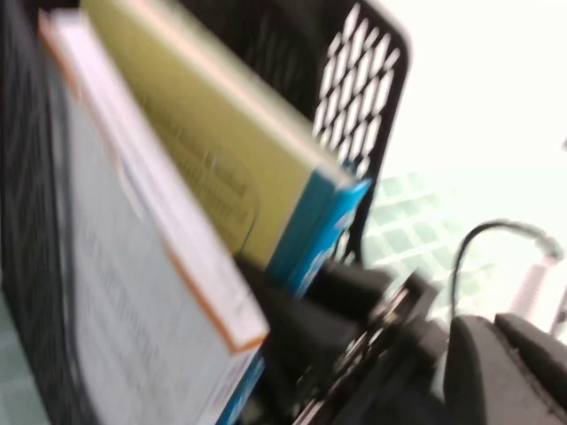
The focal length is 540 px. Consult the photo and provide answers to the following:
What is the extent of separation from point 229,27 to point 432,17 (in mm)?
241

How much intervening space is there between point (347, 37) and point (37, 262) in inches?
11.29

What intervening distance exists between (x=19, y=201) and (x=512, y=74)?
63.5 centimetres

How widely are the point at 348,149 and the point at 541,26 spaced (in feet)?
1.28

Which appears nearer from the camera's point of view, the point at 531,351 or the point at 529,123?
the point at 531,351

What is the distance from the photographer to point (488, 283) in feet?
2.24

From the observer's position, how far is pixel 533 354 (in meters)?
0.10

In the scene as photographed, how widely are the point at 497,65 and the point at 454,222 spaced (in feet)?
0.69

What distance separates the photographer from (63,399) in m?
0.37

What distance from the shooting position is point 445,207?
760 mm

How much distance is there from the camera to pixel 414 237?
69.6 centimetres

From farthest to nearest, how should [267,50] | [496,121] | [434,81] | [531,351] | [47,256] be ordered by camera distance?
[496,121] → [434,81] → [267,50] → [47,256] → [531,351]

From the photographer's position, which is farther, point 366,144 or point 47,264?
point 366,144

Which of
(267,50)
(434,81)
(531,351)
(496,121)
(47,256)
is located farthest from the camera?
(496,121)

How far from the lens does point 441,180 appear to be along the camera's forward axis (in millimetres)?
801

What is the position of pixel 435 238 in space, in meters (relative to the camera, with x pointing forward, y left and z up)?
(0.708, -0.197, -0.026)

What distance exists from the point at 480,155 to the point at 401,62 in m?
0.53

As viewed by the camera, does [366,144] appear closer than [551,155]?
Yes

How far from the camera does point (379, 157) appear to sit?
0.42 metres

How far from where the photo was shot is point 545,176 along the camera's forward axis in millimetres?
903

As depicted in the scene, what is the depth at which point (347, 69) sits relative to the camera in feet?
1.45

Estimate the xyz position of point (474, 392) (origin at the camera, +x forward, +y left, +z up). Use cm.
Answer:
(9.2, -3.2, -2.9)

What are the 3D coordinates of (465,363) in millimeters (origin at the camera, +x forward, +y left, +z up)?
(101, -34, -27)
